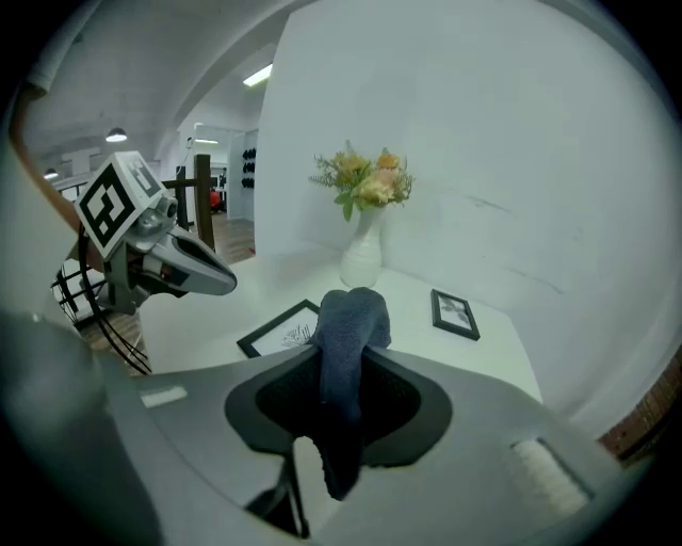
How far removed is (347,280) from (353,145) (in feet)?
1.479

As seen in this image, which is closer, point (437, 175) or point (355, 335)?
point (355, 335)

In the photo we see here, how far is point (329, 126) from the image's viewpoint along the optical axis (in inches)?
18.72

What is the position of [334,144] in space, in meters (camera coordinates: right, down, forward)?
(-0.028, -0.440, 0.496)

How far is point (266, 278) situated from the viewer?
14.90 inches

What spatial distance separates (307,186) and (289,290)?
1.498 feet

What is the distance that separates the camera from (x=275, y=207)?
724mm

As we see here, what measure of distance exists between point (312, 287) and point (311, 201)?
39.6 centimetres

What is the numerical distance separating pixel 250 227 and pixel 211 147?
7.890 ft

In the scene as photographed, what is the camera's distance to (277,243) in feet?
2.582

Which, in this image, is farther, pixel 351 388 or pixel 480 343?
pixel 480 343

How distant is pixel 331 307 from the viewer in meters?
0.115

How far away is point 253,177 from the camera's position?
326.0cm

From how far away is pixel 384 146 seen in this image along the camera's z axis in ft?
1.401

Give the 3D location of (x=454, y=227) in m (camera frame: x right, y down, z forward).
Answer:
(0.329, -0.115, 0.408)

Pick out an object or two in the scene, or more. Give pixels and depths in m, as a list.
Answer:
- cloth [351,331]: 0.098 m

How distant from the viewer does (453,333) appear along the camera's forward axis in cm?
29.3

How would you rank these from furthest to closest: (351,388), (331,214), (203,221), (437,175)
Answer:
1. (203,221)
2. (331,214)
3. (437,175)
4. (351,388)
